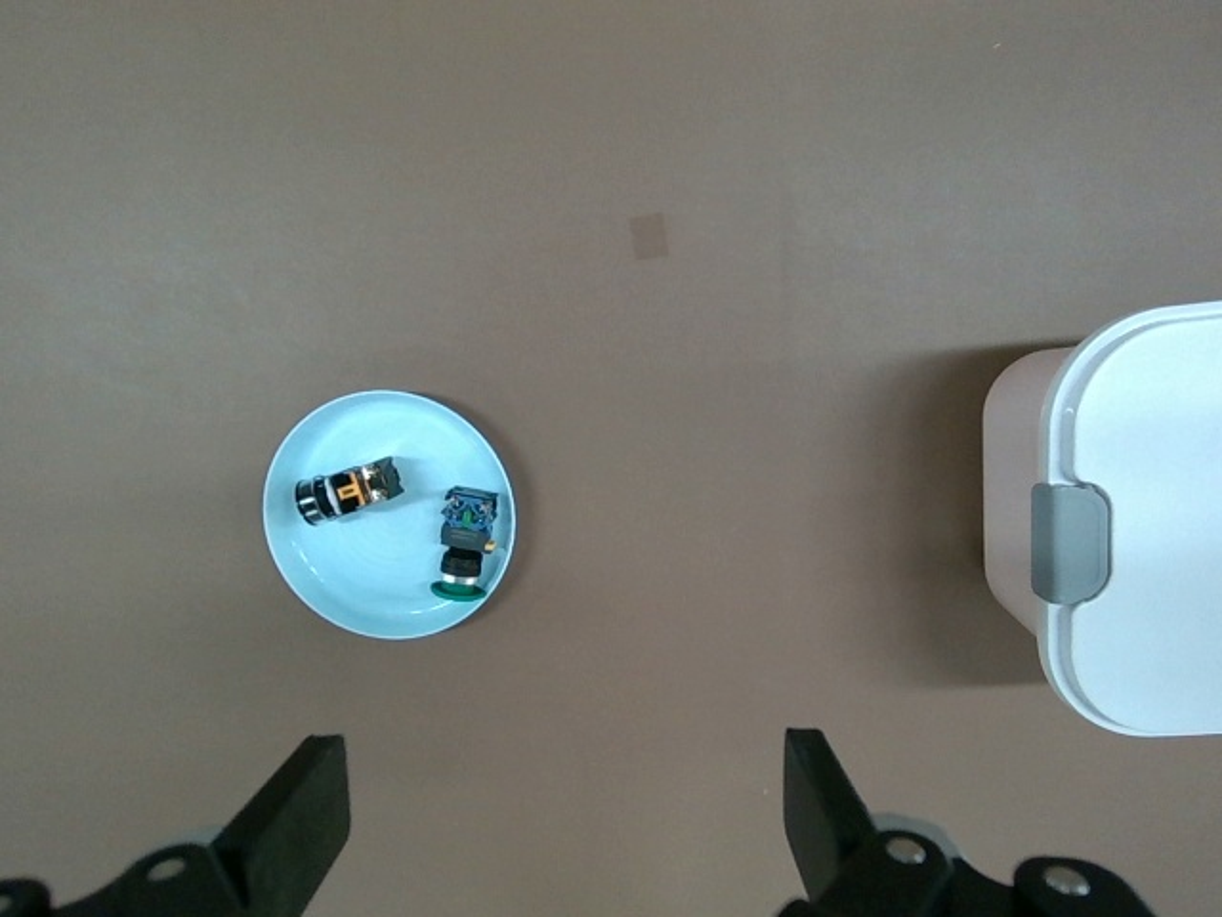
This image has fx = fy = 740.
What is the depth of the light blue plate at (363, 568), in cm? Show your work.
Physical span ≈ 18.3 cm
Edge pixels: (264, 515), (514, 515)
Apparent span = 514 − 264 = 250 px
Depth = focal length × physical span / apparent span = 740 × 18.3 / 250 = 54.2 cm
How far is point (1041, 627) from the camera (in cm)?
40.9
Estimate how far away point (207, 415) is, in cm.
54.6
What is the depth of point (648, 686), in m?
0.57
